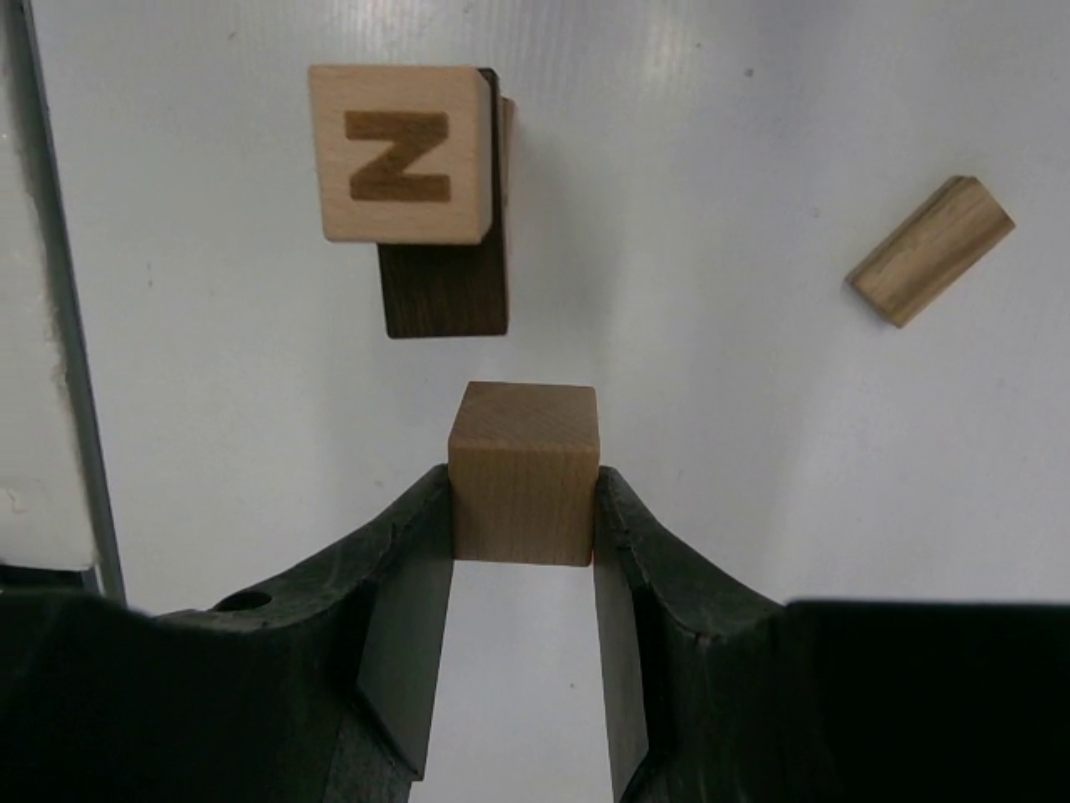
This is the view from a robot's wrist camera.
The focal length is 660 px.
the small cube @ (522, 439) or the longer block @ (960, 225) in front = small cube
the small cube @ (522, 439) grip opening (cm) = 3
